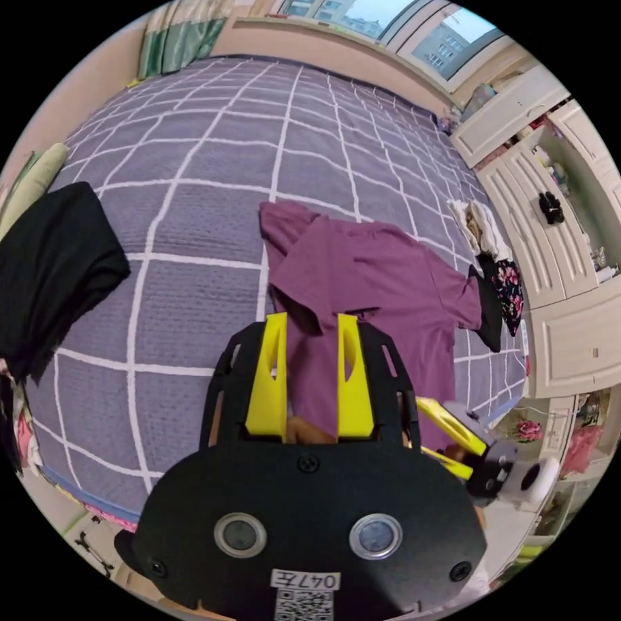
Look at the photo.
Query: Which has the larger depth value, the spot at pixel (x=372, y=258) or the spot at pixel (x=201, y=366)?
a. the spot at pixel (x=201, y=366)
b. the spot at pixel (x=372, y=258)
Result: b.
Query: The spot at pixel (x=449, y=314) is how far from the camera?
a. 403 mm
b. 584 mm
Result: a.
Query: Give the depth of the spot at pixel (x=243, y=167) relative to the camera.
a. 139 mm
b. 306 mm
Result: b.
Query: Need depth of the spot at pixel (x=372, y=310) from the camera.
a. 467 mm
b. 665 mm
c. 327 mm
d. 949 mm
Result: c.
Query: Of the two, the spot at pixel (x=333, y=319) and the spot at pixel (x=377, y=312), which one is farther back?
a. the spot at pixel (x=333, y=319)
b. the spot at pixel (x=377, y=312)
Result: b.
